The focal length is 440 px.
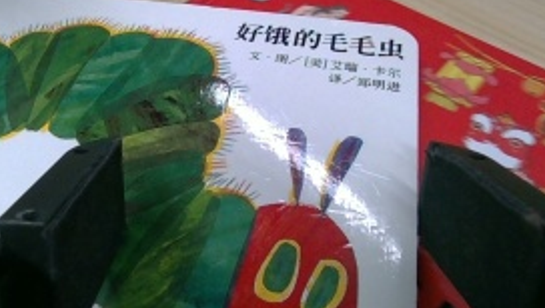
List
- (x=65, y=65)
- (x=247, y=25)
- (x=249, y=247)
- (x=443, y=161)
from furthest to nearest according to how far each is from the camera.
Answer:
(x=247, y=25)
(x=65, y=65)
(x=249, y=247)
(x=443, y=161)

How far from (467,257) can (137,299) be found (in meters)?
0.064

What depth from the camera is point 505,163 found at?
0.124 meters

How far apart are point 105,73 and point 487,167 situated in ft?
0.359

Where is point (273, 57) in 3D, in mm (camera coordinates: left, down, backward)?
(0, -32, -143)

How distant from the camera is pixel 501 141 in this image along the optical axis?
12.8 centimetres

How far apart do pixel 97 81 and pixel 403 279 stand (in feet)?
0.340

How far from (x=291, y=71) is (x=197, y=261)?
68mm

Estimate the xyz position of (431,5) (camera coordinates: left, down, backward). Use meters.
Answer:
(-0.063, -0.059, -0.177)

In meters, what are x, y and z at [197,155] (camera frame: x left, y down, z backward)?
(0.021, 0.000, -0.121)

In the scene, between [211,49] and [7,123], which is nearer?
[7,123]

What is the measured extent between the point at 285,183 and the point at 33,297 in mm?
70

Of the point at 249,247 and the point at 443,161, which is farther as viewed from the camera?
the point at 249,247

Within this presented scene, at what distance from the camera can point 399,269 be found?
0.108 m

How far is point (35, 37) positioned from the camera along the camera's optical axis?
136mm

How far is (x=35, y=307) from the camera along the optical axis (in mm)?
60

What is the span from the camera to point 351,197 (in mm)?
117

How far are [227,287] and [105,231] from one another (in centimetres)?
3.5

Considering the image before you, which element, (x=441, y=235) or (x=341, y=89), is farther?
(x=341, y=89)

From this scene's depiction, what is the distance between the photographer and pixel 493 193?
0.073 m

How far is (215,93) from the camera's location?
0.437 feet

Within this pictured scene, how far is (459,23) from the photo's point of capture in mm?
171

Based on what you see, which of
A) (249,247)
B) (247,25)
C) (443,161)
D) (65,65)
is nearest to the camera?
(443,161)
